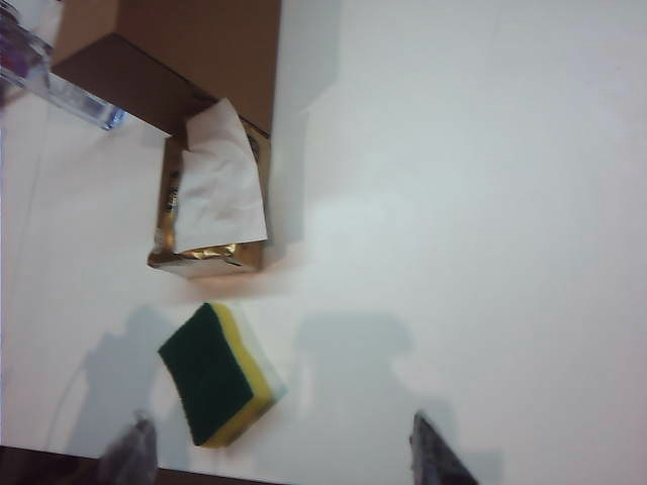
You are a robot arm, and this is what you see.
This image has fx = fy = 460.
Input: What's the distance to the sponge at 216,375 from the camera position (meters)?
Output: 0.390
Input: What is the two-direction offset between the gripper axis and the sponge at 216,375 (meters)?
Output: 0.091 to the left; 0.219 down
